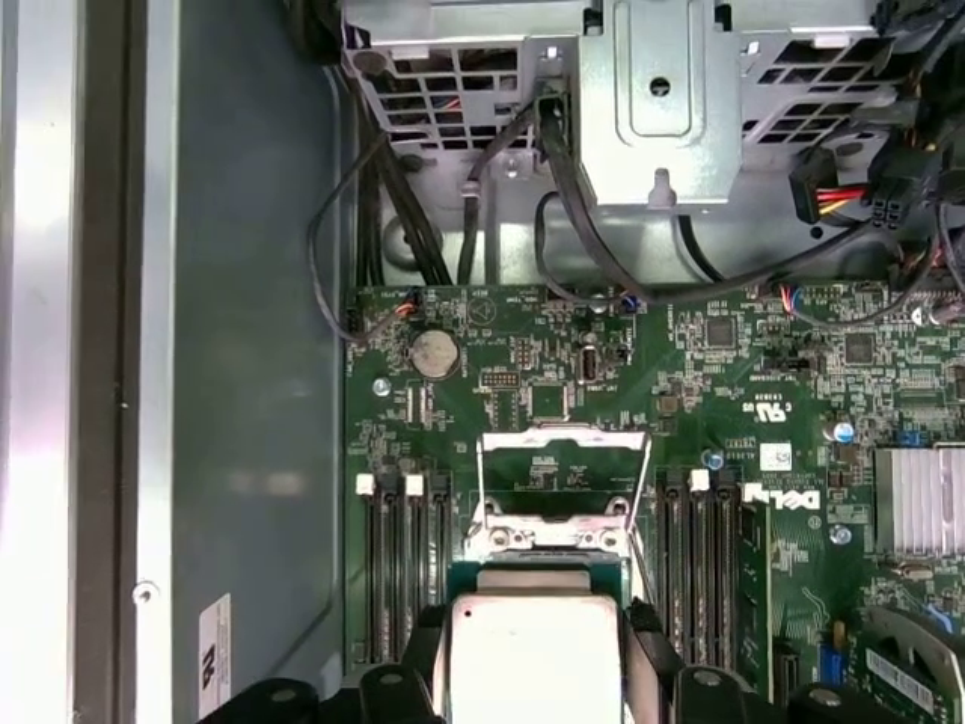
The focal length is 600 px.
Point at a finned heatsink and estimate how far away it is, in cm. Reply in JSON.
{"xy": [925, 506], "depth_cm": 23.6}
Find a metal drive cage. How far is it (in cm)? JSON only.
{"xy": [662, 92], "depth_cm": 18.0}
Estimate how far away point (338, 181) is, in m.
0.258
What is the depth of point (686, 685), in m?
0.104
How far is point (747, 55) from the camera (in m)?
0.189
